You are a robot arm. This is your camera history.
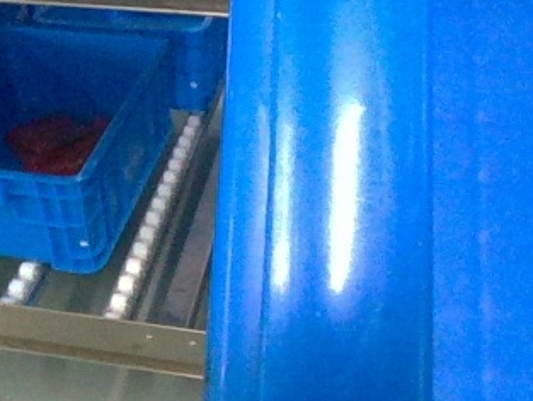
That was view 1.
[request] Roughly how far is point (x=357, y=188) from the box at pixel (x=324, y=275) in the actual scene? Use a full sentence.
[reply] A straight line from point (x=357, y=188) to the box at pixel (x=324, y=275) would be 0.9 cm long.
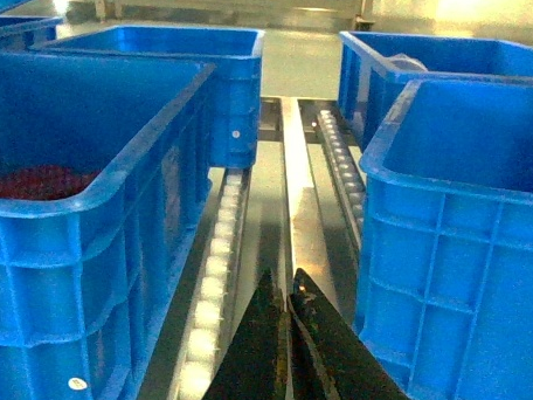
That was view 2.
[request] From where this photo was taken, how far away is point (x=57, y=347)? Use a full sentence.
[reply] The depth at point (x=57, y=347) is 24.2 cm.
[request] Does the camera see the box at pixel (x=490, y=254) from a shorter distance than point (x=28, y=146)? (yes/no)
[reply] Yes.
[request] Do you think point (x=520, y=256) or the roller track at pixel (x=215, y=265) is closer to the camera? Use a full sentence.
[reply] Weighing point (x=520, y=256) against the roller track at pixel (x=215, y=265) for camera distance, the nearer is point (x=520, y=256).
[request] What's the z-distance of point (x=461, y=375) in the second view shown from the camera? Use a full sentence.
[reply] The range from the camera to point (x=461, y=375) in the second view shown is 30.8 cm.
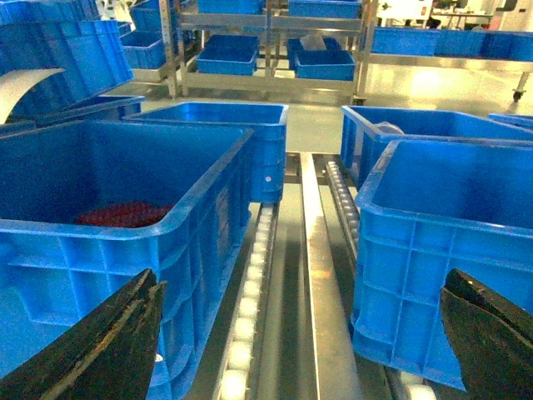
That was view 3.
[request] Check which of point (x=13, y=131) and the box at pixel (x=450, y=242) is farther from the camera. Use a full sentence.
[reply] Out of point (x=13, y=131) and the box at pixel (x=450, y=242), the one further from the camera is point (x=13, y=131).
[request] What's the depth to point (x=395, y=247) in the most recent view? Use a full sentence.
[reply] The distance between the camera and point (x=395, y=247) in the most recent view comes out to 28.2 cm.
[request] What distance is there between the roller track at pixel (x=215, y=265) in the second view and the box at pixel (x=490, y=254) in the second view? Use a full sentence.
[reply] From the roller track at pixel (x=215, y=265) in the second view to the box at pixel (x=490, y=254) in the second view it is 27.5 cm.
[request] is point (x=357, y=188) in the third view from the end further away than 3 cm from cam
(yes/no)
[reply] Yes.
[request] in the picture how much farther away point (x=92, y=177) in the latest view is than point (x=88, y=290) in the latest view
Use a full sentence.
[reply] The difference in camera distance, point (x=92, y=177) in the latest view minus point (x=88, y=290) in the latest view, is 40.2 cm.
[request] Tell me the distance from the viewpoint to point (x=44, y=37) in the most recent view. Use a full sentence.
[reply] The z-distance from the camera to point (x=44, y=37) in the most recent view is 66.2 cm.
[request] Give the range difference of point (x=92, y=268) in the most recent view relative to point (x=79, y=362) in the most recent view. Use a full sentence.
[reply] The depth gap between point (x=79, y=362) in the most recent view and the farther point (x=92, y=268) in the most recent view is 14.9 cm.
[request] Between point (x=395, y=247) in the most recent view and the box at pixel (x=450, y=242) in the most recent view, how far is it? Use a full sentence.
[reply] The box at pixel (x=450, y=242) in the most recent view and point (x=395, y=247) in the most recent view are 4.2 cm apart.
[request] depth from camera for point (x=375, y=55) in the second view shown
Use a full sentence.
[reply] Point (x=375, y=55) in the second view shown is at a depth of 69.2 cm.
